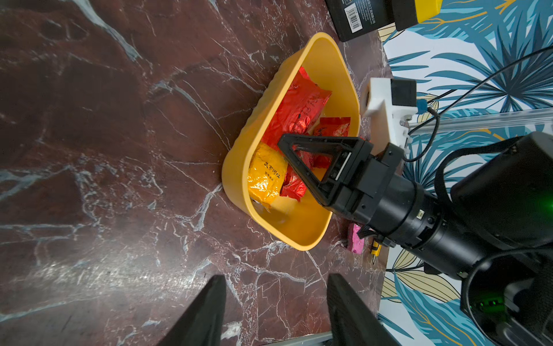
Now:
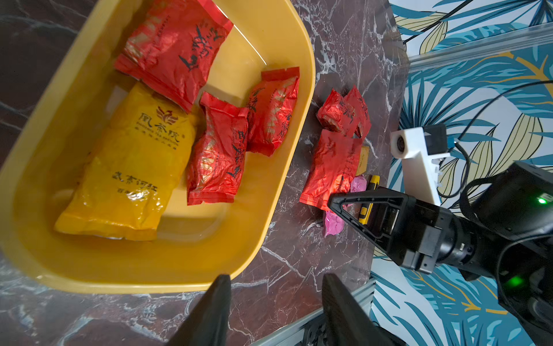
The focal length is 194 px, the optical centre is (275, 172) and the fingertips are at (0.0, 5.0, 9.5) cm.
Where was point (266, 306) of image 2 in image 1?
[302, 306]
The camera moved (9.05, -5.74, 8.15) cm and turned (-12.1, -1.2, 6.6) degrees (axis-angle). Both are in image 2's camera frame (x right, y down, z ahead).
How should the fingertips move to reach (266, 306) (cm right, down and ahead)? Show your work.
Match in image 1: (302, 306)
Lens distortion: small
Corrected for the turn = (302, 306) rotated by (12.1, 1.2, -6.6) degrees = (314, 249)
Disparity in y = 249 - 306 = -57 px
Pixels from centre = 249 - 172 = 77 px
Depth = (focal length * move down - pixels from centre * move ahead) / disparity = (194 * (-5.74) - 77 * 8.15) / (-57) = (-1113.56 - 627.55) / (-57) = -1741.11 / (-57) = 30.5 cm
Right of the camera ≈ -1.4 cm
Down from the camera ≈ 19.8 cm
From the fingertips = (right, down, depth) - fingertips = (-1.4, 19.8, 30.5) - (0.0, 5.0, 9.5) = (-1.4, 14.8, 21.0) cm
Is that point where the fingertips would close? no
